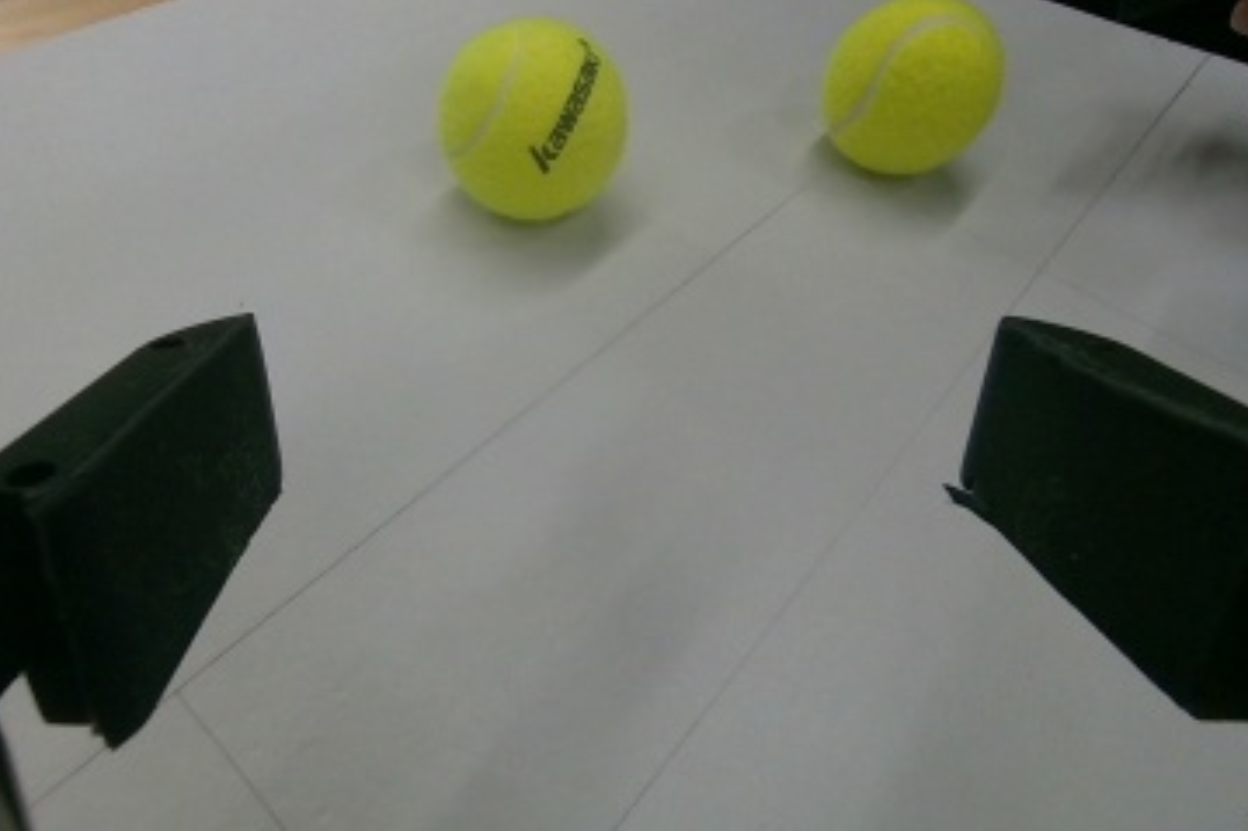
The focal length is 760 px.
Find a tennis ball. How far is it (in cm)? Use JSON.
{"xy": [533, 88], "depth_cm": 23.4}
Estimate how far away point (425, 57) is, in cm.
34.8
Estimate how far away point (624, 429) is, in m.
0.226
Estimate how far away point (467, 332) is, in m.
0.244
